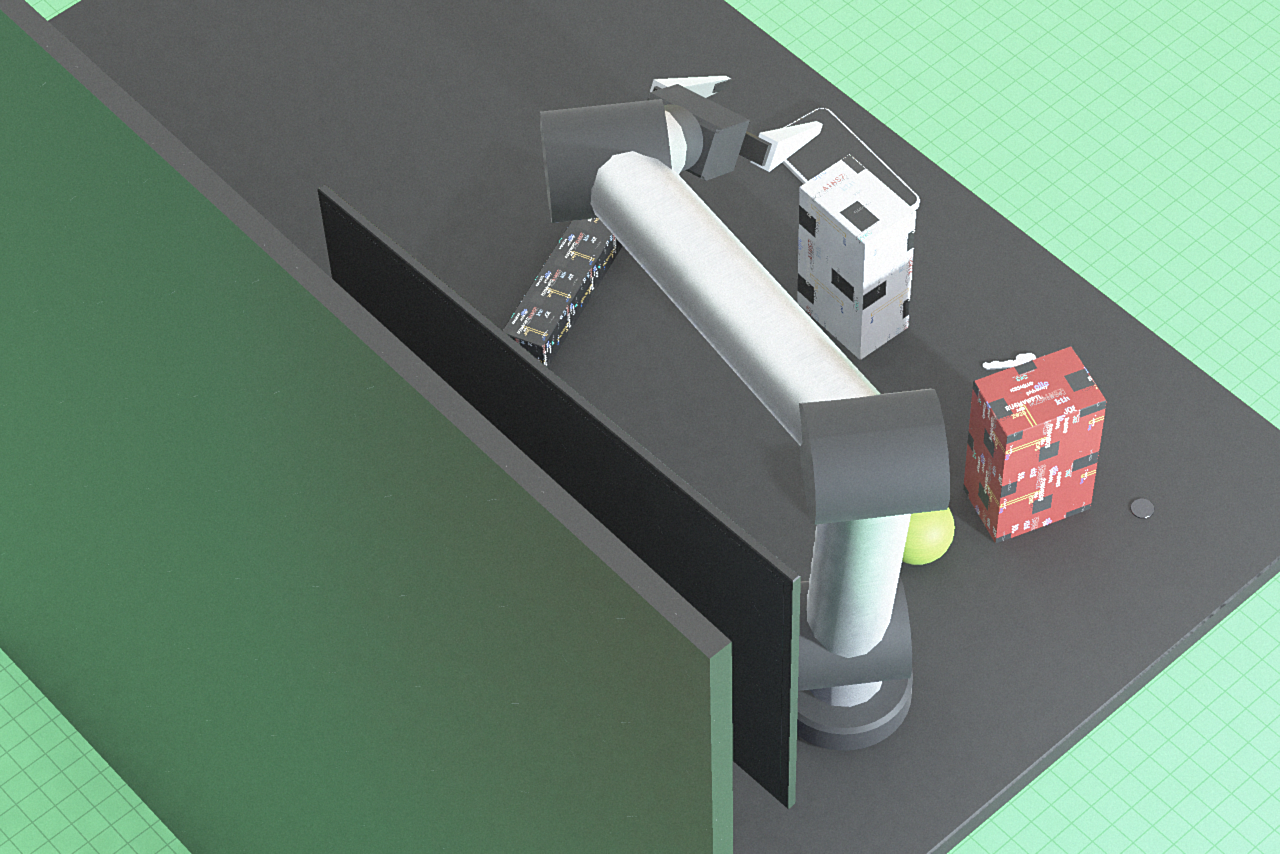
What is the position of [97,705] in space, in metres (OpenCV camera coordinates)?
(-0.627, 0.322, 3.685)

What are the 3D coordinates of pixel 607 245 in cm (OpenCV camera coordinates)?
(-3.1, -17.5, 307.5)

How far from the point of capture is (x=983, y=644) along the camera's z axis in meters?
2.835

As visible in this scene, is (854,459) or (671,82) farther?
(671,82)

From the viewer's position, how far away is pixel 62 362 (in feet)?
9.713

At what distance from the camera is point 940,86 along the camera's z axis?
444.3 cm

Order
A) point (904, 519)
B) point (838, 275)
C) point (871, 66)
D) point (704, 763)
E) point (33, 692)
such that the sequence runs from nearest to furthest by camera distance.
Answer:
point (704, 763) < point (904, 519) < point (838, 275) < point (33, 692) < point (871, 66)

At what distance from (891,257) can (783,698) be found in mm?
628

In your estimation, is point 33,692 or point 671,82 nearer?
point 671,82

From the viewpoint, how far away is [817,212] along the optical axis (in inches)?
115.50

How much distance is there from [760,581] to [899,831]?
464 mm

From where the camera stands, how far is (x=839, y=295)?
2.990 meters

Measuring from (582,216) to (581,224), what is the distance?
483mm

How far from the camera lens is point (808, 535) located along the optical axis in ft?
9.549

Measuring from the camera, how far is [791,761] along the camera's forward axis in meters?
2.512

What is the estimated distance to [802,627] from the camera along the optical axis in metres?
2.682

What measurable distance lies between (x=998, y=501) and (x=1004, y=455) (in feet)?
0.236
